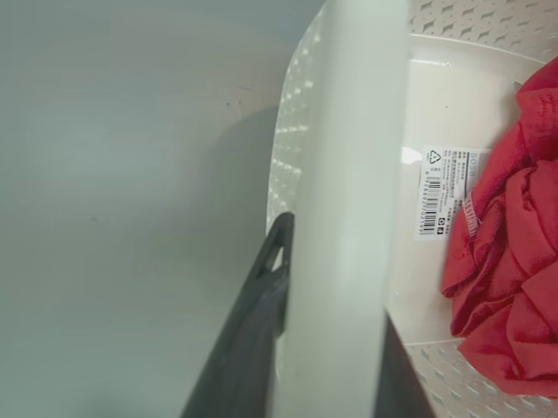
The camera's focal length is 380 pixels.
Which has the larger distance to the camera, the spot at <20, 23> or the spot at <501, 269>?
The spot at <501, 269>
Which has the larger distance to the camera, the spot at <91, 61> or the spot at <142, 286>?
The spot at <142, 286>
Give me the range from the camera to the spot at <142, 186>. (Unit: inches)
7.3 inches
